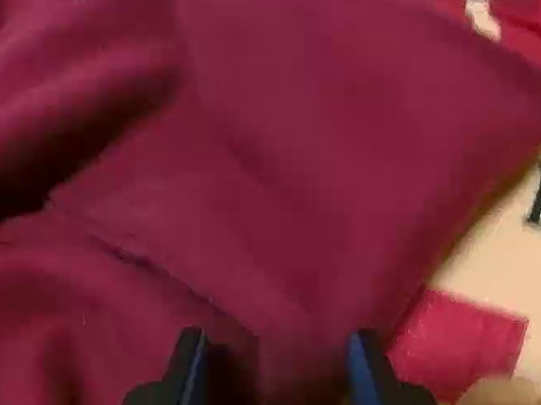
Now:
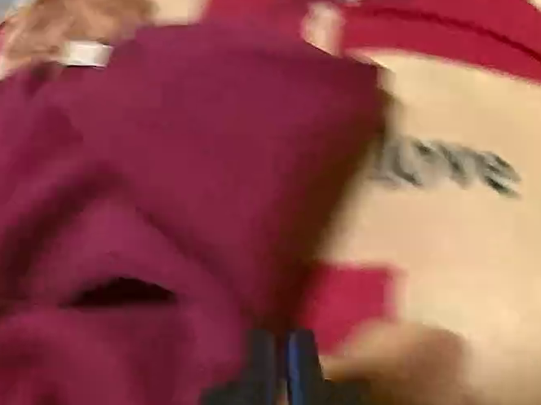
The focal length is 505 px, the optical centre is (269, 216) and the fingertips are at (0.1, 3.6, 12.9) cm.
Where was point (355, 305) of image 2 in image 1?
[473, 343]
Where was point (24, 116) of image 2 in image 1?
[85, 1]
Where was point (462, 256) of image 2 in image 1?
out of view
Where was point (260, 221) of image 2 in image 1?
[410, 212]
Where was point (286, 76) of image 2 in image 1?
[481, 70]
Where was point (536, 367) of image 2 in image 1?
out of view
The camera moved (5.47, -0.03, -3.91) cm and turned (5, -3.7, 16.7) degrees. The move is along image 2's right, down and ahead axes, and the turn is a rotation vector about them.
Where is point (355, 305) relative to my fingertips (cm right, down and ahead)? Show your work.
Same point in image 1: (473, 343)
Lens distortion: too large to triangulate
Depth by eye ~ 18.3 cm
Right of the camera = (x - centre x) * depth / focal length = (355 - 269) * 18.3 / 505 = 3.1 cm
Down from the camera = (y - centre y) * depth / focal length = (305 - 216) * 18.3 / 505 = 3.2 cm
From the fingertips = (right, down, depth) - fingertips = (3.1, 3.2, 18.3) - (0.1, 3.6, 12.9) = (3.0, -0.4, 5.4) cm
Is that point where the fingertips would close? no
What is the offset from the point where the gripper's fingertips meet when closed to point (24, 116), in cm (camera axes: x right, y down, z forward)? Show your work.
Same point in image 1: (85, 1)
Lens distortion: too large to triangulate
Depth by eye ~ 30.7 cm
Right of the camera ~ -16.5 cm
Down from the camera ~ -6.8 cm
From the fingertips = (right, down, depth) - fingertips = (-16.5, -6.8, 30.7) - (0.1, 3.6, 12.9) = (-16.6, -10.4, 17.8) cm
Is that point where the fingertips would close? no
